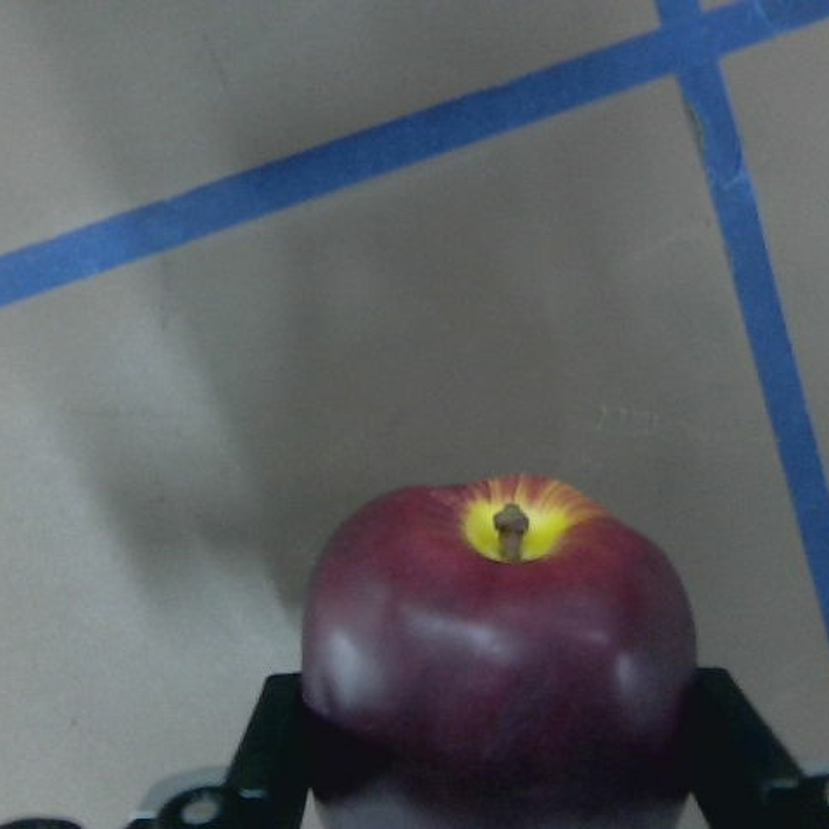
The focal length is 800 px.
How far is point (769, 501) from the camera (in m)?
0.199
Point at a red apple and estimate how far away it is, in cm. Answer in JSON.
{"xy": [498, 672], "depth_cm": 12.9}
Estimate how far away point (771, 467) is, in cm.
19.8
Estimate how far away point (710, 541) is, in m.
0.199
